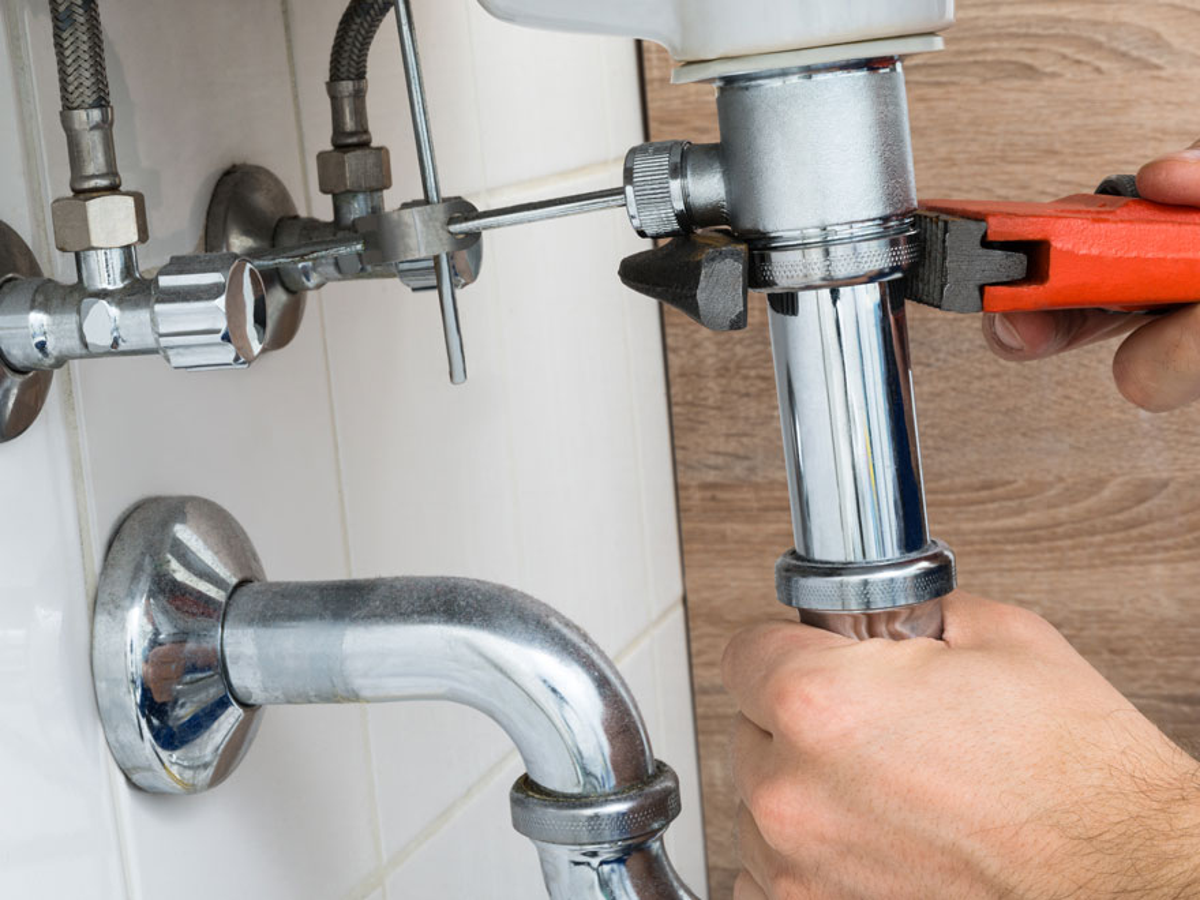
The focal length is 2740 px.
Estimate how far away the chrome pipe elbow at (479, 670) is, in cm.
66.7
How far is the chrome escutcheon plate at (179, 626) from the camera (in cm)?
68.3
